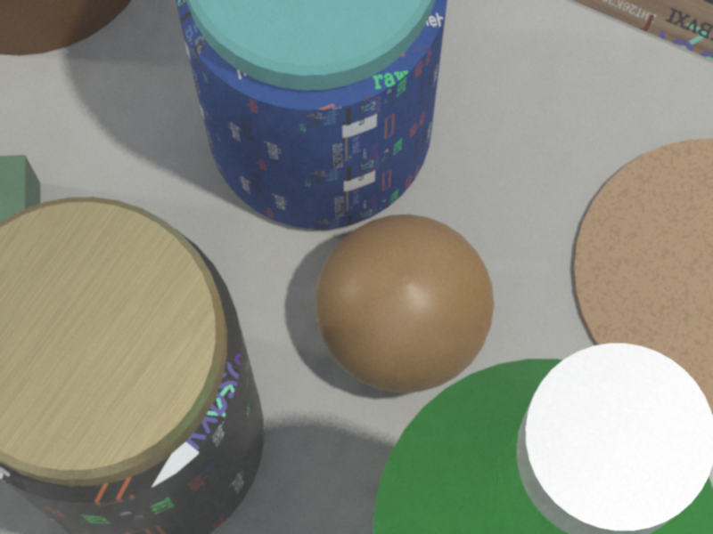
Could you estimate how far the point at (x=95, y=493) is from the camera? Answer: approximately 45.5 centimetres
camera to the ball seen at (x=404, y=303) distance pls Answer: approximately 54.4 centimetres
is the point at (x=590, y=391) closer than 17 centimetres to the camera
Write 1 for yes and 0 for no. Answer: 0
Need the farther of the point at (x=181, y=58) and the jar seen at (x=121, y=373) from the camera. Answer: the point at (x=181, y=58)
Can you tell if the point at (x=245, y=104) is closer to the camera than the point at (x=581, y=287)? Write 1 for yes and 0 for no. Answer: 1
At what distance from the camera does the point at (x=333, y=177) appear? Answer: approximately 55.0 centimetres
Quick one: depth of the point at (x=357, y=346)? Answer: approximately 55.2 centimetres
